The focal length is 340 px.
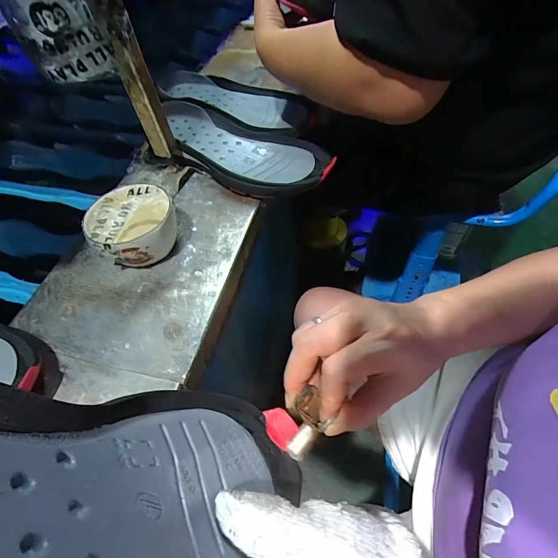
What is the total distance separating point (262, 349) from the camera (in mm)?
726

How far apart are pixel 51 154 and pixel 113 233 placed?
50.1 centimetres

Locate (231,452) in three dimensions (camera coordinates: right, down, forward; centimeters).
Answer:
(-3.1, 11.3, 22.4)

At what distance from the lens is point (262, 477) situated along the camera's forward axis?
21.9cm

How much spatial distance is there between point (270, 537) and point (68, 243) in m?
0.586

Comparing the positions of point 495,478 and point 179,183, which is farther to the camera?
point 179,183

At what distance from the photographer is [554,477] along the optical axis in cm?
19.8

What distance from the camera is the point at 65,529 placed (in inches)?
4.66

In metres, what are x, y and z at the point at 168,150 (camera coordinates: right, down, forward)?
(-0.160, -0.186, 0.497)

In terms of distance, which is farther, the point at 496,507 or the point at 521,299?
the point at 521,299

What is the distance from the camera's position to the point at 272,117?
59.2 cm

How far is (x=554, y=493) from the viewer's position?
0.194 meters

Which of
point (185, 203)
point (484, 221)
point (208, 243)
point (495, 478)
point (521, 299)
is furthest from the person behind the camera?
point (484, 221)

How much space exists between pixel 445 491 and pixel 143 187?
0.471m

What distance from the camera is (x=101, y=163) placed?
702mm

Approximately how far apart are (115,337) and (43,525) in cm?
29.7

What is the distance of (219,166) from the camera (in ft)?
1.664

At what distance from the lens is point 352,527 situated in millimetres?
173

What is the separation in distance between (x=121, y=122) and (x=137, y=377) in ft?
2.339

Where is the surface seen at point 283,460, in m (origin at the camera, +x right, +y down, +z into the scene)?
(0.003, 0.129, 0.244)

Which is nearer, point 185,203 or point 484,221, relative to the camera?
point 185,203

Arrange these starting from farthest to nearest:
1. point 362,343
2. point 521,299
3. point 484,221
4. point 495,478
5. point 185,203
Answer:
point 484,221 > point 185,203 > point 521,299 > point 495,478 > point 362,343

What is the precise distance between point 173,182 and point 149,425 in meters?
0.415
